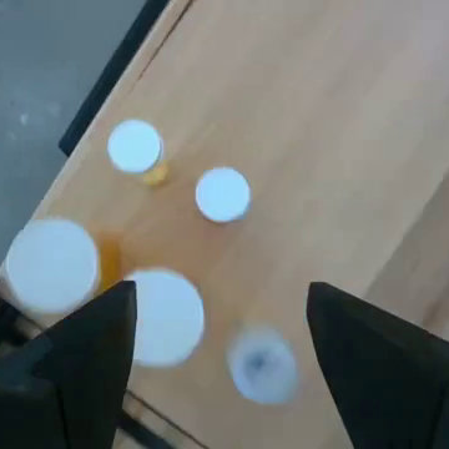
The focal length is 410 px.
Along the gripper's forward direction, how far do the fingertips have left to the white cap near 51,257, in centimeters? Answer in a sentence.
The fingertips would come level with the white cap near 51,257 after a forward move of 8.0 centimeters.
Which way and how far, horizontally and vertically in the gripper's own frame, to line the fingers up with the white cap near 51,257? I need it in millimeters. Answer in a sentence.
The sideways and vertical offset from the gripper's axis to the white cap near 51,257 is 75 millimeters to the left and 24 millimeters down.
